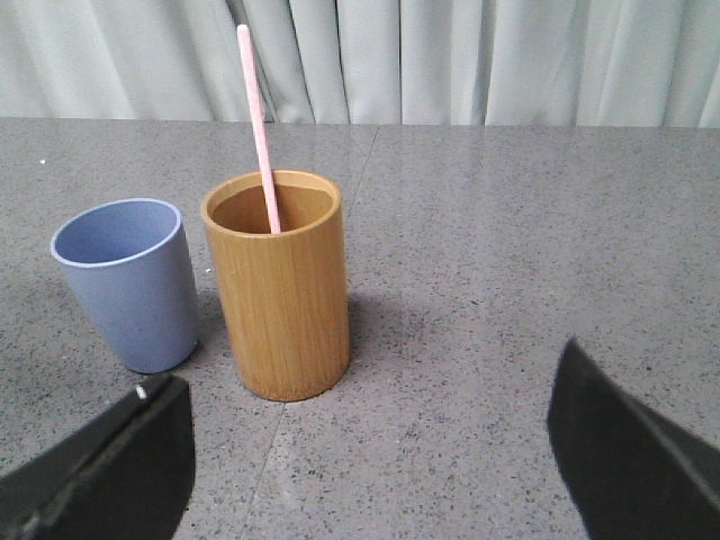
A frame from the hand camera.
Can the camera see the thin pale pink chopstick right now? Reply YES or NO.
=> YES.
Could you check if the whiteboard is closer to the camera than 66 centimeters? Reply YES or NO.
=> Not found.
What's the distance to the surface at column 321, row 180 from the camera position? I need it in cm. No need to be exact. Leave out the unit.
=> 34
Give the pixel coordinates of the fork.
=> Not in view.
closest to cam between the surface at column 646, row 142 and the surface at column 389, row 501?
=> surface at column 389, row 501
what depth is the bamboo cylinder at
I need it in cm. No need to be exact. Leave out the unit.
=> 31
